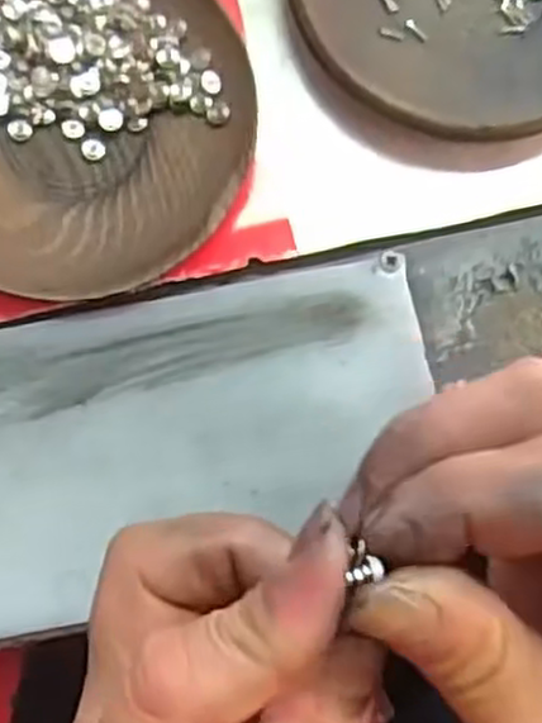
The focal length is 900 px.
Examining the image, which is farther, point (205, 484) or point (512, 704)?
point (205, 484)

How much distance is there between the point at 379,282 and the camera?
0.286 metres

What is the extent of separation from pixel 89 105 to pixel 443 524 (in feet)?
0.628

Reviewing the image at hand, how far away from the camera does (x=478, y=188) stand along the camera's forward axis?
0.297 m

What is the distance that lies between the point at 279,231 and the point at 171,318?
4.5cm

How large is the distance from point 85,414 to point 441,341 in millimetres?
115

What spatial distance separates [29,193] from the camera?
0.286 meters

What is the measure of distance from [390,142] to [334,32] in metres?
0.038

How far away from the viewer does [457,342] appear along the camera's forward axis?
294 mm

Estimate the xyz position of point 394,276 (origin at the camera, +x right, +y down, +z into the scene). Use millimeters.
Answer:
(38, -26, 287)

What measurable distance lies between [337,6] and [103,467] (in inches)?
6.38

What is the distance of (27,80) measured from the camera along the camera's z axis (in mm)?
284

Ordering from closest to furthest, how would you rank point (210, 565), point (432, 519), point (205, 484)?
point (432, 519) → point (210, 565) → point (205, 484)

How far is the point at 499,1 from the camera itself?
0.996 feet

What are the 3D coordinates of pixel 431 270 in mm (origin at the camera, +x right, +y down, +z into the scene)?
(51, -29, 297)

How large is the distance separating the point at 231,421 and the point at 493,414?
123 millimetres

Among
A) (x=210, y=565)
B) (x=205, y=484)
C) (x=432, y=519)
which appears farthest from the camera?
(x=205, y=484)

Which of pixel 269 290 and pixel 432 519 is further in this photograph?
pixel 269 290

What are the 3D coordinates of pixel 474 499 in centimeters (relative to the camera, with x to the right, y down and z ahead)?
(3.4, 2.3, 15.3)

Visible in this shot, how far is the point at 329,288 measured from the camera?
0.937ft

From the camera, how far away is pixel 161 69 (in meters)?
0.287

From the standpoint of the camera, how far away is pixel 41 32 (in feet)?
0.934

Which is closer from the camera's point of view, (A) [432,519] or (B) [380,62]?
(A) [432,519]
